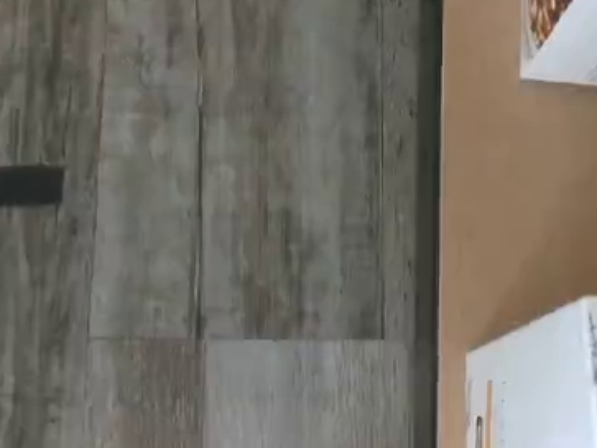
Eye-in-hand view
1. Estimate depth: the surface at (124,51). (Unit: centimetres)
about 48.6cm
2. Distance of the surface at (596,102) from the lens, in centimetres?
about 40.1cm
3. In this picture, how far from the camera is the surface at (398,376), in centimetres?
about 45.4cm
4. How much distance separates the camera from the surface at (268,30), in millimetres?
about 488mm
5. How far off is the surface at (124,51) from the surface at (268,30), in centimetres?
about 7.0cm
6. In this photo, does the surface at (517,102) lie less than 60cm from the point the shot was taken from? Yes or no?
yes
